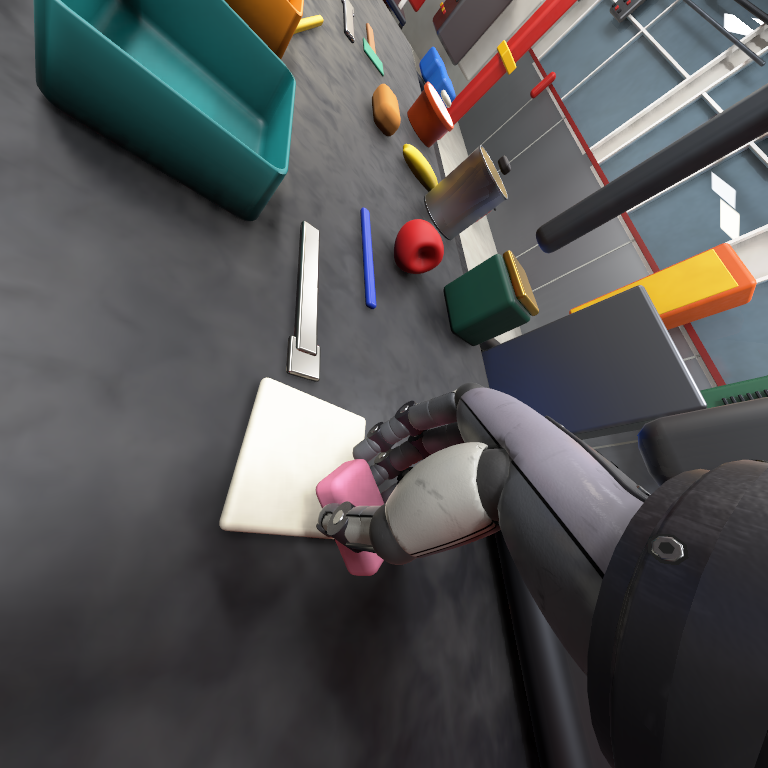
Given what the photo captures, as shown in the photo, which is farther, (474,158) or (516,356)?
(516,356)

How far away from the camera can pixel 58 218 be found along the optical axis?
0.14 meters

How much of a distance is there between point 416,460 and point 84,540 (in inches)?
5.47

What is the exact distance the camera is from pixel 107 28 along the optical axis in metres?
0.18

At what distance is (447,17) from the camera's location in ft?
14.21

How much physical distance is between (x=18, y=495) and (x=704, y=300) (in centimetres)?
443.9

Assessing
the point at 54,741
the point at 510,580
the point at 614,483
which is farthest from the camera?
the point at 510,580

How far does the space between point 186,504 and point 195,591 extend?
0.121 ft

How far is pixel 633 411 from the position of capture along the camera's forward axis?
1.85 meters

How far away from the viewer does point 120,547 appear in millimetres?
116

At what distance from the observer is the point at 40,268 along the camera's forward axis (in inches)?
4.97

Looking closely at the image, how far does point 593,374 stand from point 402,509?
2451 mm

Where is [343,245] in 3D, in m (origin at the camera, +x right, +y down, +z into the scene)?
(-0.041, -0.139, 0.295)

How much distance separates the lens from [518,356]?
245.8 cm

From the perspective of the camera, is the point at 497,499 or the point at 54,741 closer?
the point at 497,499

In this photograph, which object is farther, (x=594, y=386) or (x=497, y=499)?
(x=594, y=386)

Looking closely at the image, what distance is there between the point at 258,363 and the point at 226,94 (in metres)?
0.23

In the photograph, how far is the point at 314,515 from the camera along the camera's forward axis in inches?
6.72

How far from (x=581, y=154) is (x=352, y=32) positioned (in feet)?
20.61

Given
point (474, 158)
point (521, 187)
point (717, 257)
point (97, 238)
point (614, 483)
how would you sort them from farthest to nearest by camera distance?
point (521, 187)
point (717, 257)
point (474, 158)
point (97, 238)
point (614, 483)

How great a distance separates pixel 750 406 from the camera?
194 millimetres

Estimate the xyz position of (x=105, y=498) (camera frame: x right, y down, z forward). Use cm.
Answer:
(-11.2, 4.6, 11.8)

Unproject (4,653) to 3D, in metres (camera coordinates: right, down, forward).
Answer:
(-0.118, 0.084, 0.091)
